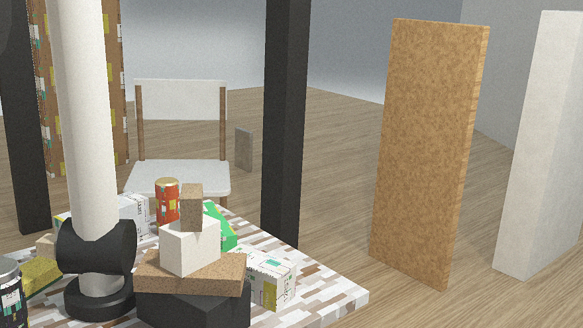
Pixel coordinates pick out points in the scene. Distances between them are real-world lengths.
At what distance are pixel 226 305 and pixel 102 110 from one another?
1.195 ft

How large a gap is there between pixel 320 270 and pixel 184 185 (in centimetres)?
38.9

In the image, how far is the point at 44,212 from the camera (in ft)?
8.817

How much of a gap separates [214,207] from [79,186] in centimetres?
47.1

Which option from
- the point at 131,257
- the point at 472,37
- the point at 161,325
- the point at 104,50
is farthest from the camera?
the point at 472,37

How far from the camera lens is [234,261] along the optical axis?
2.834ft

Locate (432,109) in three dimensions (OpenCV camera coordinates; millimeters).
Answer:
(596, -230, 2171)

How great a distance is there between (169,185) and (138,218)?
10.1cm

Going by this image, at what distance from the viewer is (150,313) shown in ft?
2.856

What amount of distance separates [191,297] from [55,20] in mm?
460

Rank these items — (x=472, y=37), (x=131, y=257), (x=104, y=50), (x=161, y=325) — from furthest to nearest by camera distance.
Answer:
(x=472, y=37)
(x=131, y=257)
(x=161, y=325)
(x=104, y=50)

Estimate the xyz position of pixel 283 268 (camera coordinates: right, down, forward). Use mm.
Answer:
(-15, 191, 941)

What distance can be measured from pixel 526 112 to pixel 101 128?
6.531 feet

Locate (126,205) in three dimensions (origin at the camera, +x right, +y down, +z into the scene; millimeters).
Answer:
(-355, 90, 1105)

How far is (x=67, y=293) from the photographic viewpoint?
0.900 metres

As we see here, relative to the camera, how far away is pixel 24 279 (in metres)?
0.934

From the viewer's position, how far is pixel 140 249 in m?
1.129

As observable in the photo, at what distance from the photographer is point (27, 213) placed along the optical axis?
2.629m

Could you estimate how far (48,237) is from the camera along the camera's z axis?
3.536ft

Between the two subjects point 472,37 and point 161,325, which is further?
point 472,37

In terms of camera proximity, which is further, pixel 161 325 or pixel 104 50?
pixel 161 325

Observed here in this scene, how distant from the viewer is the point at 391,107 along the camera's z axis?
2.330 meters

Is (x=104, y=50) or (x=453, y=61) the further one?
(x=453, y=61)
